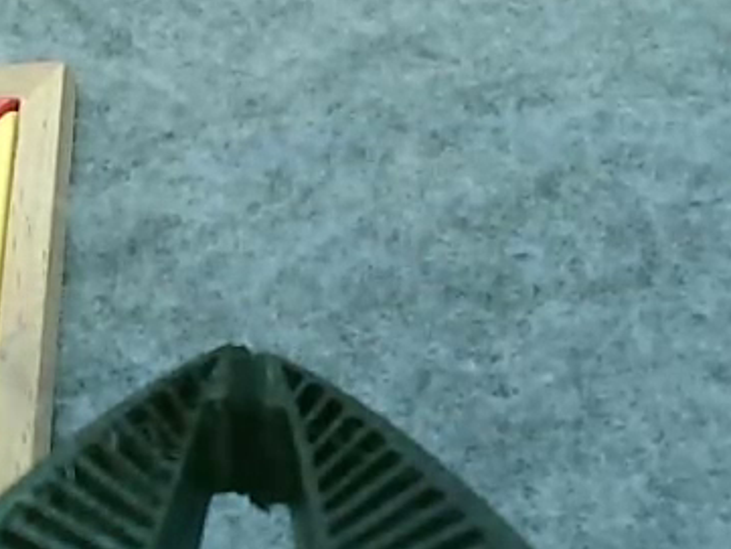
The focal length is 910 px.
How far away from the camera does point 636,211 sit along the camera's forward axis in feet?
0.597

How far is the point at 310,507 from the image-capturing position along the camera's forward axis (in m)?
0.098

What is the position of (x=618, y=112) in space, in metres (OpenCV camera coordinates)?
(0.052, -0.034, 0.191)

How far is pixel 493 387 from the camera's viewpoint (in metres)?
0.170

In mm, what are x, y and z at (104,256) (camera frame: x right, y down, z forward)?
(-53, -4, 183)

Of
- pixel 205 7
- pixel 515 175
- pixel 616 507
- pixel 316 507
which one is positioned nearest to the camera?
pixel 316 507

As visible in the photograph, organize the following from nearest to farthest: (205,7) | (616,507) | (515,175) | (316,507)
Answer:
(316,507) → (616,507) → (515,175) → (205,7)

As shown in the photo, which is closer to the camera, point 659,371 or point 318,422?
point 318,422

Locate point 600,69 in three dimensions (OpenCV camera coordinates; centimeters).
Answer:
(5.0, -4.3, 19.5)

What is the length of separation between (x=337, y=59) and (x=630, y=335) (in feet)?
0.275

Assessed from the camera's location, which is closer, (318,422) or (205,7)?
(318,422)

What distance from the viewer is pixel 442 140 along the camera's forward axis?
0.620 feet

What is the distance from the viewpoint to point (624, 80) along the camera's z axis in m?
0.194

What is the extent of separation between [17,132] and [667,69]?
0.137m

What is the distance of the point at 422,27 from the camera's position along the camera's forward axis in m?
0.201

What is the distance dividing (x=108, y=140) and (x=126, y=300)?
3.8cm

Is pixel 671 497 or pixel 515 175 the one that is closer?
pixel 671 497

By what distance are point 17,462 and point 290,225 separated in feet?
0.220

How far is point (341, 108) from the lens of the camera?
0.193 meters

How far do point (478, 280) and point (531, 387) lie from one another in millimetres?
22

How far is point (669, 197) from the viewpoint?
0.183 metres

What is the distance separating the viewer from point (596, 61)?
196 mm

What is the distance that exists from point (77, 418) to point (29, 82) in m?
0.074
